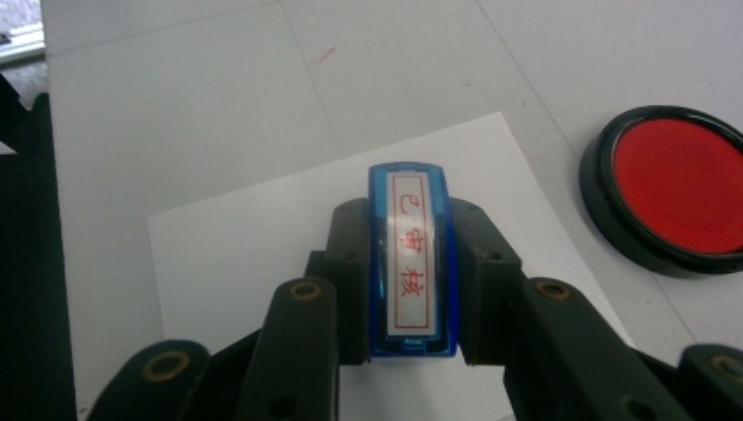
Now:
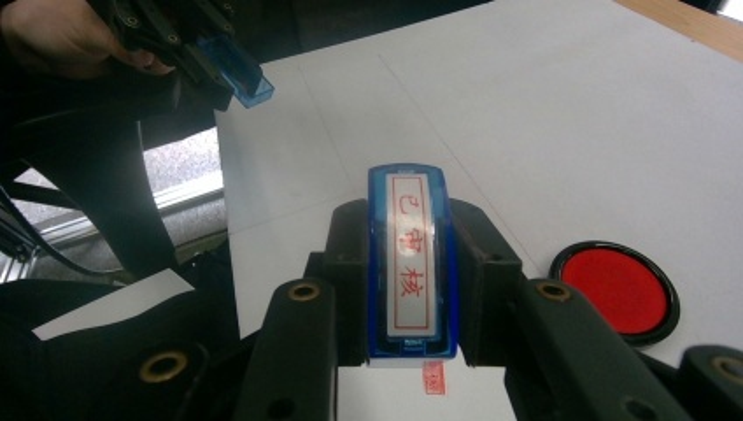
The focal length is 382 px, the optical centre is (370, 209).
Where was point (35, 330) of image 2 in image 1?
out of view
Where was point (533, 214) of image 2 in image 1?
[566, 61]
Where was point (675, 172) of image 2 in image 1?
out of view
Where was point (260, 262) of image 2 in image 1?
[105, 106]
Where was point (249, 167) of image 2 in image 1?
out of view
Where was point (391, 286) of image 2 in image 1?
moved
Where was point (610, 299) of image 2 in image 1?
[684, 199]
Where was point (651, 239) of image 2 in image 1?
[733, 111]
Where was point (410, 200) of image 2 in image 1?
moved
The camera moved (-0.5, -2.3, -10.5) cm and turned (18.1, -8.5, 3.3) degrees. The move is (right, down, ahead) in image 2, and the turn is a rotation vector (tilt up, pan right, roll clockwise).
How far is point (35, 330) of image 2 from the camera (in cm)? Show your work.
Match in image 1: out of view, so can't triangulate
Depth ≈ 26.1 cm
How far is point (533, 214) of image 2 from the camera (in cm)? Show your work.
Match in image 1: (566, 61)
Lens distortion: small
Corrected for the turn = (566, 61) rotated by (-18.1, 8.5, -3.3) degrees = (620, 169)
Disparity in x = 620 - 533 = 87 px
Pixels from centre = 620 - 370 = 250 px
Depth = (focal length * move right - pixels from centre * move ahead) / disparity = (382 * (-0.5) - 250 * (-10.5)) / 87 = (-191 - (-2625)) / 87 = 2434 / 87 = 28.0 cm
